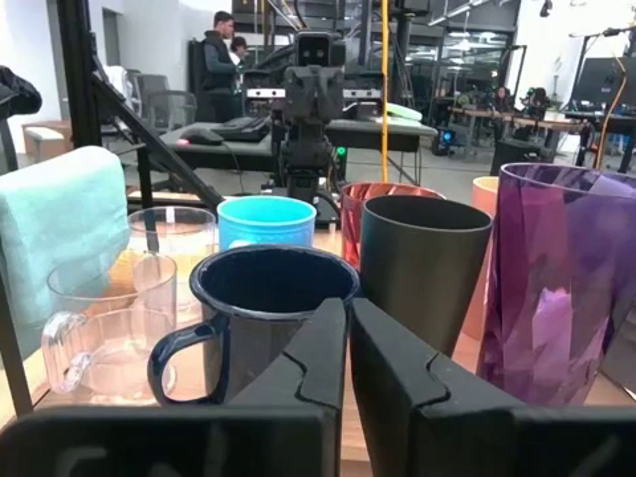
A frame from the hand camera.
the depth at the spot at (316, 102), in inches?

The camera is 21.4 in from the spot at (316, 102).

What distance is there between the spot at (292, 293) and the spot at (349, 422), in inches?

Around 3.7 in, point to point.

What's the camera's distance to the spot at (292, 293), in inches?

Close to 12.0 in.

